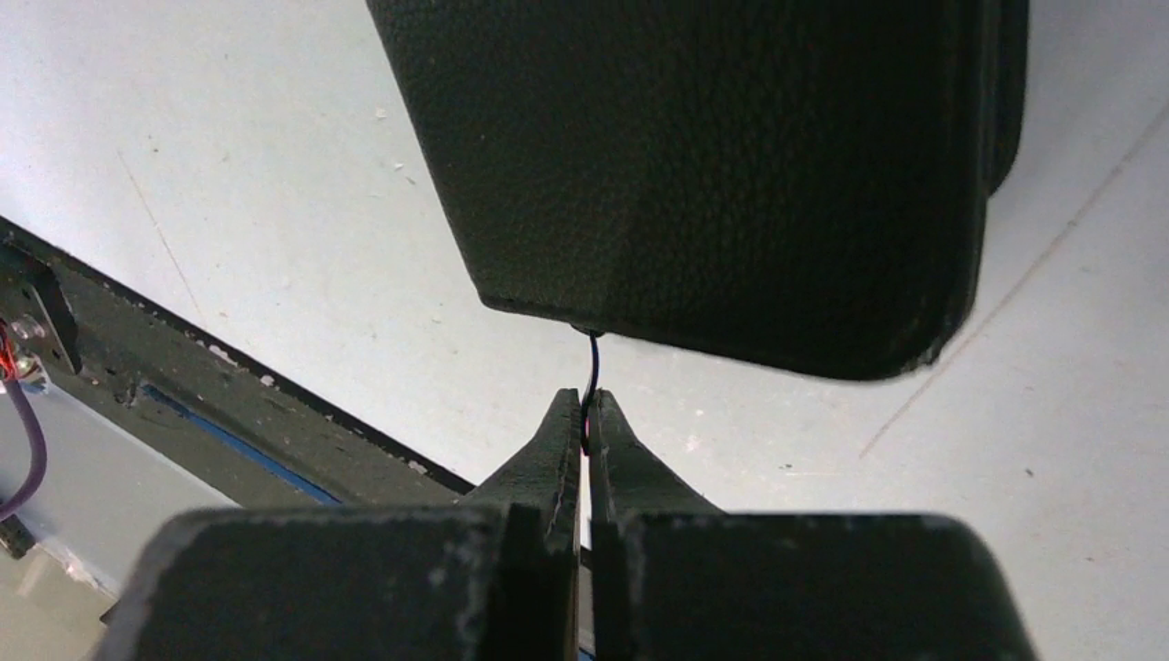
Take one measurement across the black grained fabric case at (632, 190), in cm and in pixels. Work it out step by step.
Physical size ≈ 10.0 cm
Endpoints: (439, 190), (990, 190)
Apparent size = 990 - 439 = 551 px
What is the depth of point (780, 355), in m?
0.108
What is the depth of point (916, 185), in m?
0.086
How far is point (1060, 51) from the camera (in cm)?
8.9
